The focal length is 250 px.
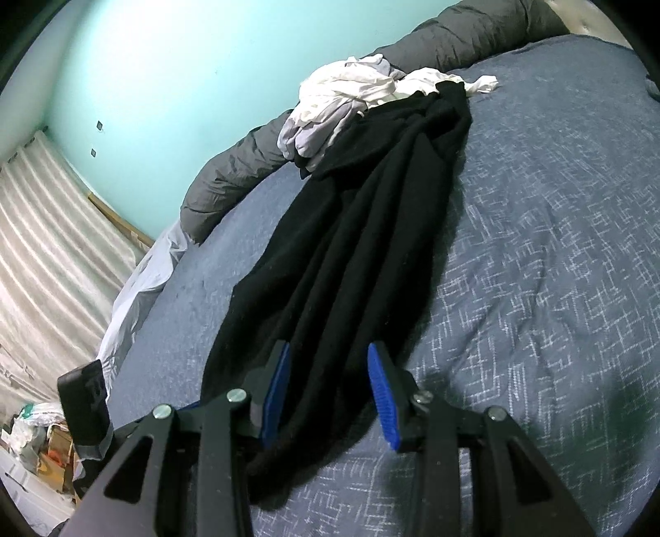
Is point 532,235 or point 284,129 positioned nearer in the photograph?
point 532,235

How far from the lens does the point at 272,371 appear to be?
92 millimetres

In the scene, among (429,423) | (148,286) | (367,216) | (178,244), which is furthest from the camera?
(178,244)

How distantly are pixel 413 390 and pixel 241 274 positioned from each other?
40.2 centimetres

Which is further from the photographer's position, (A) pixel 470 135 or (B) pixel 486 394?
(A) pixel 470 135

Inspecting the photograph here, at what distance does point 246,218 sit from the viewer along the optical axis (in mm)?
693

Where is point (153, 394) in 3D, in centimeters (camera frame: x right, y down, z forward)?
(-36.6, 23.4, 39.1)

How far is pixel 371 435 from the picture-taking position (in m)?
0.138

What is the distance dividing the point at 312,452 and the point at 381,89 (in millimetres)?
556

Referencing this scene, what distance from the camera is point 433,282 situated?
18.0cm

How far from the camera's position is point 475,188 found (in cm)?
20.3

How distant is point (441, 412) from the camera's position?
6.6 centimetres

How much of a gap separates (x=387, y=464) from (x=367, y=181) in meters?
0.223

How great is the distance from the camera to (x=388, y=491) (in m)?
0.103

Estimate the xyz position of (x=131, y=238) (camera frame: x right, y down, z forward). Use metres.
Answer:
(-1.647, -0.360, 1.603)

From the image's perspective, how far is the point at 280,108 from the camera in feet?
3.166

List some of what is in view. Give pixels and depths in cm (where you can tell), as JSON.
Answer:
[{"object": "long black garment", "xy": [363, 231], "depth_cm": 18.9}, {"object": "turquoise wall", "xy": [165, 74]}]

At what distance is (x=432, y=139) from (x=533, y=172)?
124 mm
